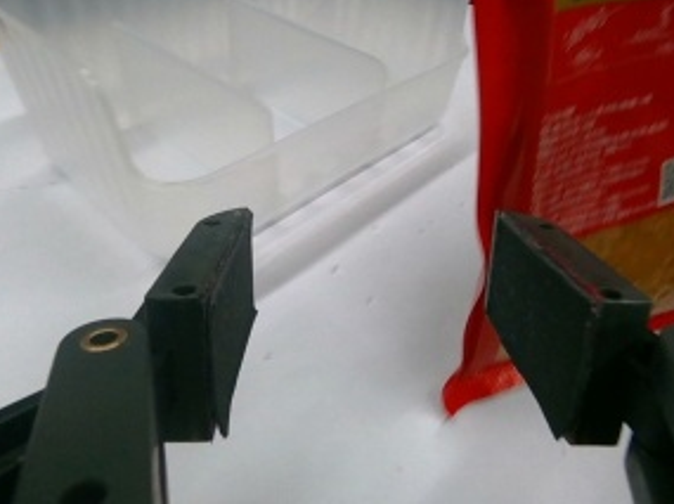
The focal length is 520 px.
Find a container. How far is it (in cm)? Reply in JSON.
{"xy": [223, 88], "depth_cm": 22.6}
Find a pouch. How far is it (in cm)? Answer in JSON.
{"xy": [637, 114], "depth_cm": 14.2}
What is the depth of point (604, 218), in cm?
15.5
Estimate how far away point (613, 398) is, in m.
0.072
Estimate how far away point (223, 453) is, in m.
0.169
